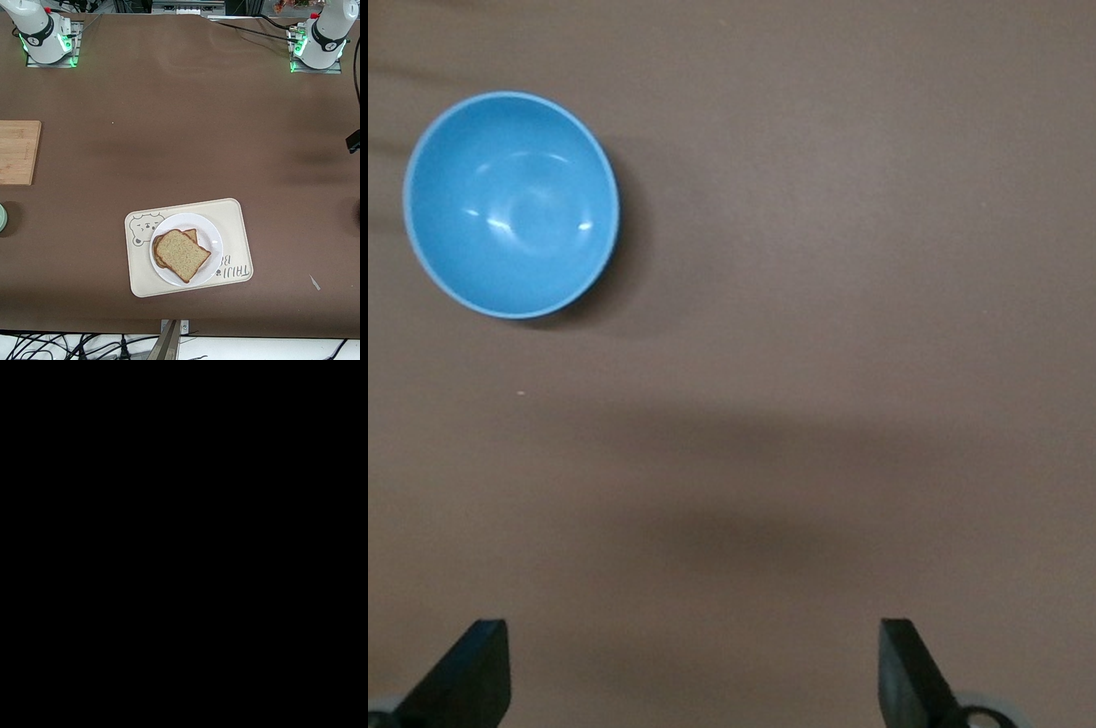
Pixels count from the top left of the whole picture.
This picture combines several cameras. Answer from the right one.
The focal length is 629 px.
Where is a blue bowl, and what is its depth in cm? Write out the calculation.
Location: (513, 203)
Opposite edges: (511, 92), (511, 317)
Span in pixels = 317 − 92 = 225 px
Physical span ≈ 13.7 cm
Depth = focal length × physical span ÷ span in pixels = 629 × 13.7 ÷ 225 = 38.3 cm
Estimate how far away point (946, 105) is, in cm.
40.1
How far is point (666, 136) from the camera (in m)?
0.417
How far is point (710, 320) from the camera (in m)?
0.434
